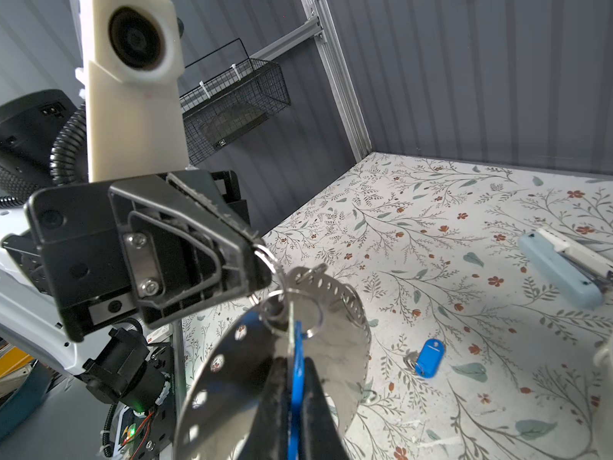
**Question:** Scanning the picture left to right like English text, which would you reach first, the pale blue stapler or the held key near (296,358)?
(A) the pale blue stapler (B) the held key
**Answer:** B

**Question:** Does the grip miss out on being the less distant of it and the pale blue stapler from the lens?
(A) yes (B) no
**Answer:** B

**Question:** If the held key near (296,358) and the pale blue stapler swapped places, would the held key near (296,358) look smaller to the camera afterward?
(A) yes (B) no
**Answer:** A

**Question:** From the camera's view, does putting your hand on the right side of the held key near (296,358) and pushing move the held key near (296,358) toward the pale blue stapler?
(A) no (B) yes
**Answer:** A

